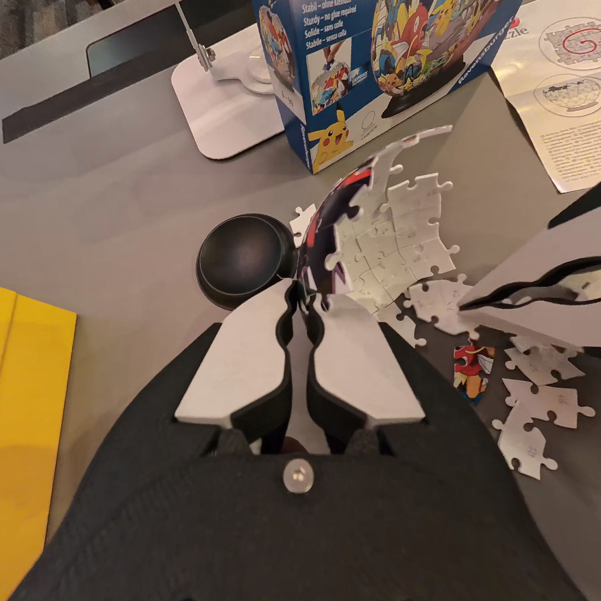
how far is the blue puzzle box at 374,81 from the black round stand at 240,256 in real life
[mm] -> Close to 158 mm.
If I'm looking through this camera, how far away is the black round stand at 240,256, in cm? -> I'd estimate 20.3 cm.
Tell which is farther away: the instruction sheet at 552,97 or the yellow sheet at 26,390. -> The instruction sheet is farther.
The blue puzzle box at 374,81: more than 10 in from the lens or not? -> no
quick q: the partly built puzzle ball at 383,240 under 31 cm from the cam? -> yes
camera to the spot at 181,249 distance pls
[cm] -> Somewhere near 22.9 cm.
